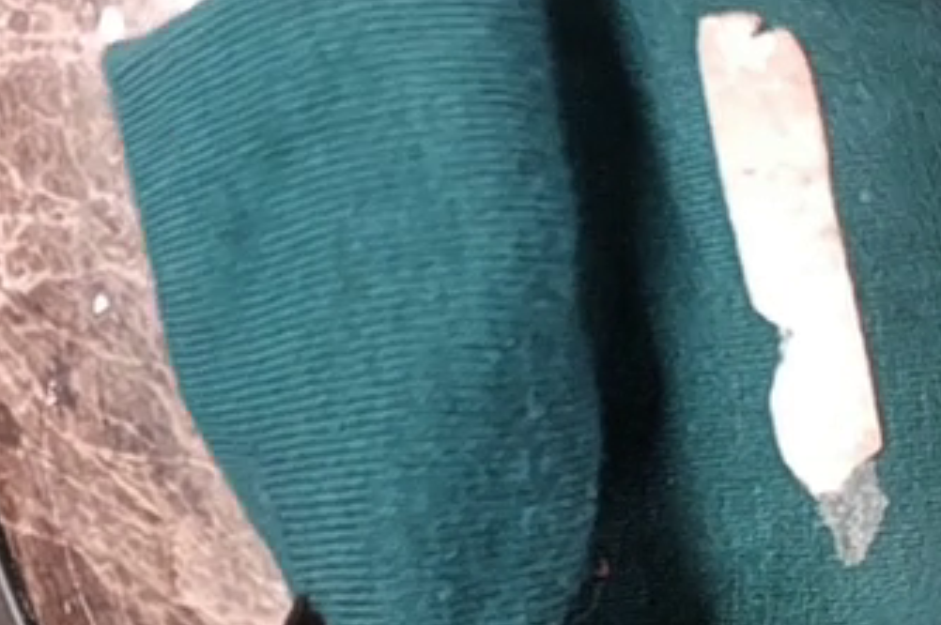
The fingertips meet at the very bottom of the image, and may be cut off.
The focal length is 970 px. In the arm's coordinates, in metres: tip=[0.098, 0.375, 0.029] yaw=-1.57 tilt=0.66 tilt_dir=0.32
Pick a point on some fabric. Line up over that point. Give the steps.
Fabric: pixel (474, 358)
Where the gripper would land: (424, 622)
Offset right in the picture ~ 0.006 m
Offset up in the picture ~ 0.024 m
Picture right, in the arm's axes = (cos(yaw), sin(yaw)) = (cos(-1.57), sin(-1.57)) = (0.001, -1.000)
Picture up, in the arm's axes = (-sin(yaw), cos(yaw)) = (1.000, 0.001)
Move = offset right * picture right + offset up * picture up = 0.006 * (0.001, -1.000) + 0.024 * (1.000, 0.001) = (0.024, -0.006) m
Target = tip + move = (0.098, 0.375) + (0.024, -0.006) = (0.122, 0.369) m
Length of the move = sqrt(0.024**2 + (-0.006)**2) = 0.025 m
Lined up already (within 0.02 m)? 0.025 >= 0.02, so no
